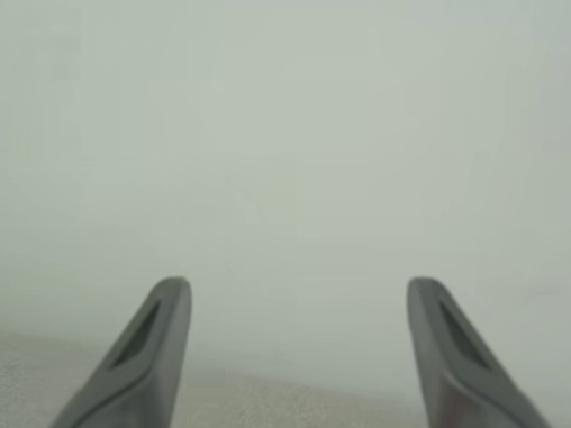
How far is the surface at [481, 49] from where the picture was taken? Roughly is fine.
53 cm
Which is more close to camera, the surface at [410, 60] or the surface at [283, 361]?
the surface at [410, 60]
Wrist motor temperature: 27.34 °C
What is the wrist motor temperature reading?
27.34 °C
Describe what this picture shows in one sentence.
Two grey gripper fingers reach up from the bottom of the view towards a blank, pale wall, with a strip of speckled greyish-beige surface along the lower edge.
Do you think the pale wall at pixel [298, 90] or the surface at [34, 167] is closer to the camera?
the pale wall at pixel [298, 90]
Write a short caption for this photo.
Two grey gripper fingers in front of a plain pale surface.
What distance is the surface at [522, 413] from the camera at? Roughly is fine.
7 cm
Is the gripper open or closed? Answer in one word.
Open
